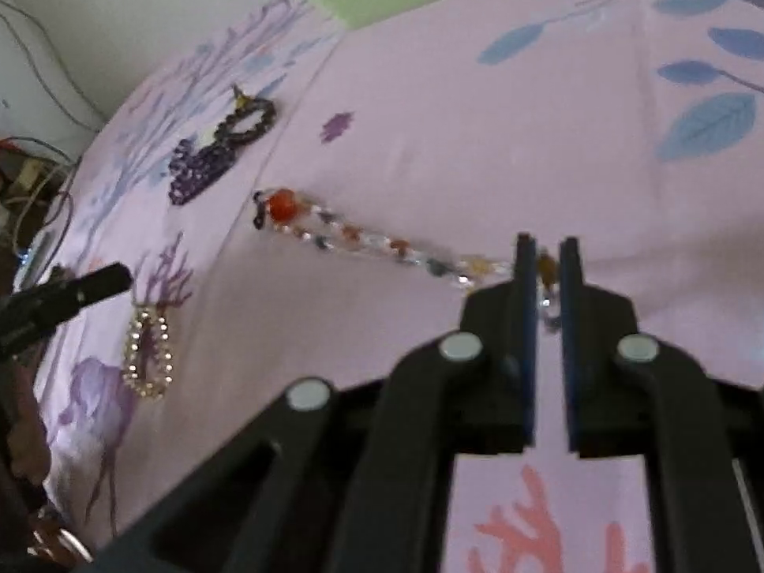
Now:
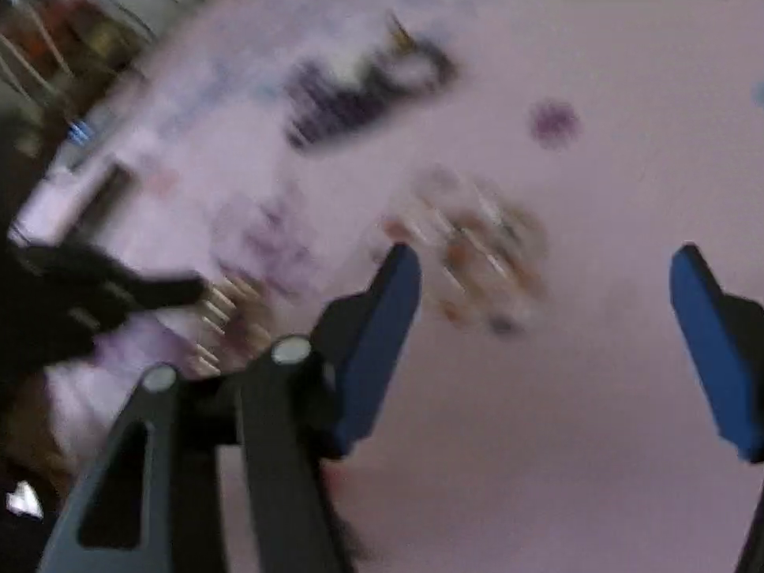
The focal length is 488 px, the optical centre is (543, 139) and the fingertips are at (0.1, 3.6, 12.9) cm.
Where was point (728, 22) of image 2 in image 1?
[474, 6]
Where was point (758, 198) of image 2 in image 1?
[474, 132]
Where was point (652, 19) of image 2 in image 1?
[418, 24]
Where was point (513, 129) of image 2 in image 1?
[312, 140]
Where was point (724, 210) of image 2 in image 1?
[446, 149]
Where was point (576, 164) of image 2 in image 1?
[350, 150]
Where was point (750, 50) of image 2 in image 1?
[487, 21]
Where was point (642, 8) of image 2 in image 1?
[412, 18]
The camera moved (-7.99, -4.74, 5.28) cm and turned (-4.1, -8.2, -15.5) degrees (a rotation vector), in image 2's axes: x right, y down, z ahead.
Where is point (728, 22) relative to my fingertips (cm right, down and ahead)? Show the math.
Same point in image 1: (474, 6)
Lens distortion: too large to triangulate
Estimated depth ≈ 26.3 cm
Right of the camera ≈ 10.7 cm
Down from the camera ≈ -6.8 cm
From the fingertips = (right, down, depth) - fingertips = (10.7, -6.8, 26.3) - (0.1, 3.6, 12.9) = (10.6, -10.4, 13.4) cm
Between the fingers? no
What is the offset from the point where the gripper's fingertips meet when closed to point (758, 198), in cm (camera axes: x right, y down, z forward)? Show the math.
Same point in image 1: (474, 132)
Lens distortion: too large to triangulate
Estimated depth ≈ 17.6 cm
Right of the camera ≈ 8.4 cm
Down from the camera ≈ 2.3 cm
From the fingertips = (right, down, depth) - fingertips = (8.4, 2.3, 17.6) - (0.1, 3.6, 12.9) = (8.3, -1.3, 4.7) cm
Between the fingers? no
